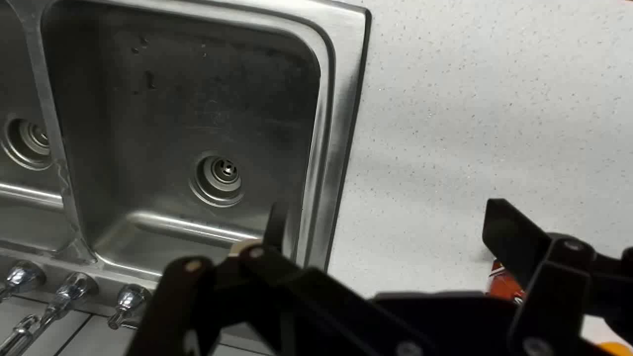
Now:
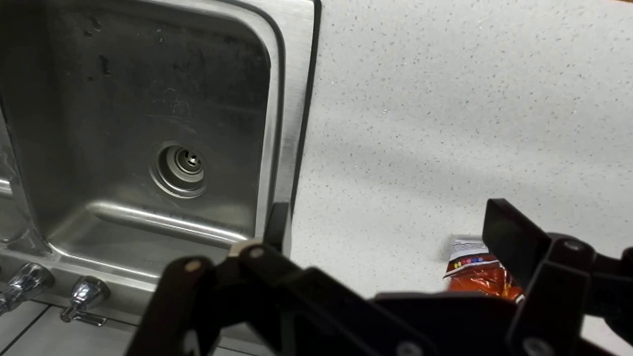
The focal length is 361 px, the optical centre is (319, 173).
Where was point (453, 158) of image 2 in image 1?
[496, 159]
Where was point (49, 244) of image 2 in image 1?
[95, 253]
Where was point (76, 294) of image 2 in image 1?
[121, 302]
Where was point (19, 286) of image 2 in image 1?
[66, 294]
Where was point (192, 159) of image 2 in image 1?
[227, 169]
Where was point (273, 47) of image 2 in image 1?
[323, 57]
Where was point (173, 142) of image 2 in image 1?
[211, 153]
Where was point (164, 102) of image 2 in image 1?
[205, 114]
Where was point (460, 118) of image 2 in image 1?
[504, 120]
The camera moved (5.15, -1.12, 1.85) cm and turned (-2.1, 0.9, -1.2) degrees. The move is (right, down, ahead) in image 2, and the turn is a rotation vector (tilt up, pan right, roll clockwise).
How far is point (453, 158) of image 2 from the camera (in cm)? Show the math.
Match in image 1: (496, 159)
Lens distortion: small
Without the rotation = (496, 159) rotated by (2.1, -0.9, 1.2) degrees = (490, 150)
Disparity in x = 490 - 453 = 37 px
Pixels from centre = 490 - 319 = 171 px
Depth = (focal length * move right - pixels from centre * move ahead) / disparity = (361 * 5.15 - 171 * 1.85) / 37 = (1859.15 - 316.35) / 37 = 1542.8 / 37 = 41.7 cm
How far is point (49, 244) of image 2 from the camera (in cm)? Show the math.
Match in image 1: (95, 253)
Lens distortion: small
Without the rotation = (95, 253) rotated by (2.1, -0.9, 1.2) degrees = (87, 235)
Disparity in x = 87 - 49 = 38 px
Pixels from centre = 87 - 319 = -232 px
Depth = (focal length * move right - pixels from centre * move ahead) / disparity = (361 * 5.15 - (-232) * 1.85) / 38 = (1859.15 - (-429.2)) / 38 = 2288.35 / 38 = 60.2 cm
